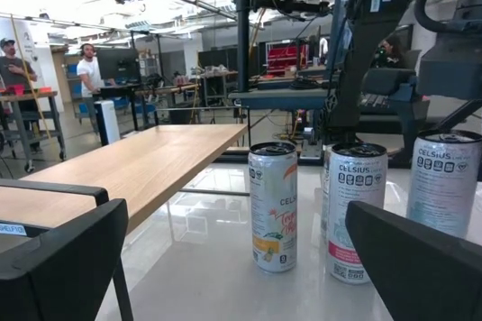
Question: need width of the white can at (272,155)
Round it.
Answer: 6cm

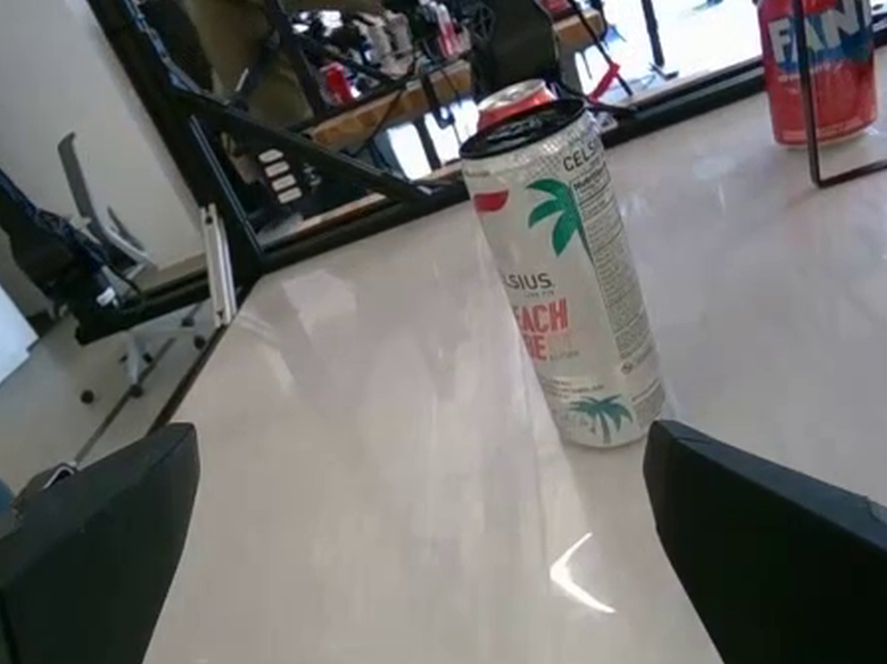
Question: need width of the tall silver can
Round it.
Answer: 5cm

